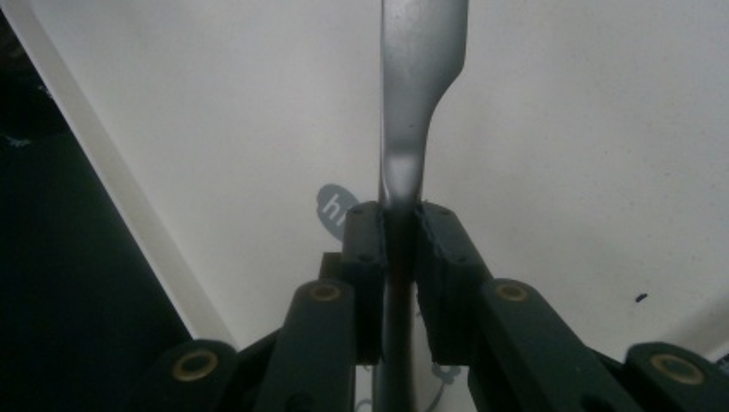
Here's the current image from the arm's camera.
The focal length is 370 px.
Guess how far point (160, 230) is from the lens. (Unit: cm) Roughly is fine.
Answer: I'd say 19 centimetres.
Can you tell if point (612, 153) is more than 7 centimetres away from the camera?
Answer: yes
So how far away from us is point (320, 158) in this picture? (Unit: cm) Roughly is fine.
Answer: I'd estimate 17 centimetres.
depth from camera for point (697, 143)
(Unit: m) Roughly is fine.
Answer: Roughly 0.13 metres from the viewpoint.
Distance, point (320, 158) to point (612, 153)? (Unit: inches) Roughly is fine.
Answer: roughly 4 inches
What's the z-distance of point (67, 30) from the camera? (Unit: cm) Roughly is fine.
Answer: I'd estimate 22 centimetres.
